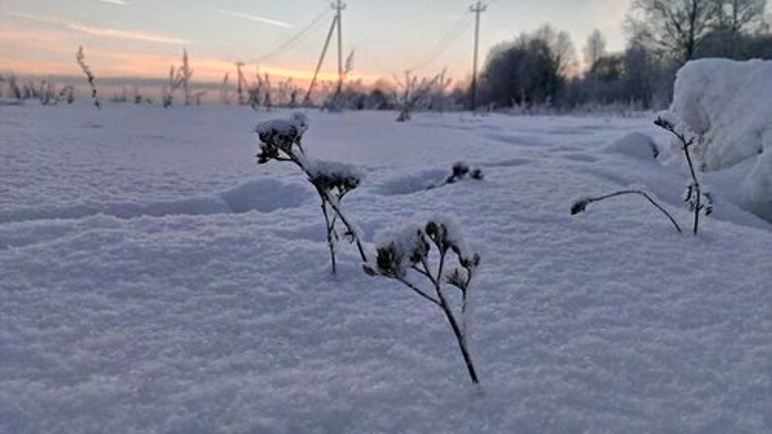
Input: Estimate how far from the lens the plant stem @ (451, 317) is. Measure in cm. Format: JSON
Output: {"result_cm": 115.5}
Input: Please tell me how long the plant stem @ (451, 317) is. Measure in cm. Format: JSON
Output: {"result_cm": 17.2}
